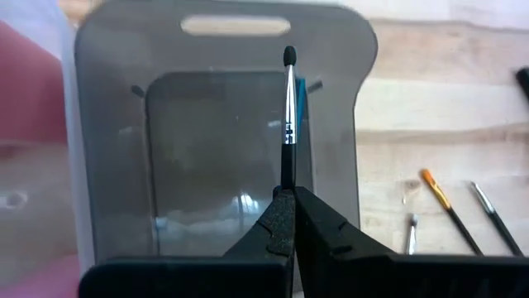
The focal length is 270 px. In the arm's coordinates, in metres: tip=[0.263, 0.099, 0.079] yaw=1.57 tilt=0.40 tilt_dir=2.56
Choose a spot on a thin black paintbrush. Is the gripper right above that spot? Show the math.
Thin black paintbrush: pixel (289, 125)
Where the gripper would land: (251, 174)
Error right in the picture ≈ -0.003 m
Error up in the picture ≈ 0.028 m
Picture right, in the arm's axes = (cos(yaw), sin(yaw)) = (cos(1.57), sin(1.57)) = (0.001, 1.000)
Picture up, in the arm's axes = (-sin(yaw), cos(yaw)) = (-1.000, 0.001)
Move = error right × picture right + error up × picture up = -0.003 × (0.001, 1.000) + 0.028 × (-1.000, 0.001) = (-0.028, -0.003) m
Goal = tip + move = (0.263, 0.099) + (-0.028, -0.003) = (0.235, 0.096) m
Length of the move = √((-0.028)² + (-0.003)²) = 0.028 m
Lined up (within 0.02 m)? 0.028 ≥ 0.02, so no
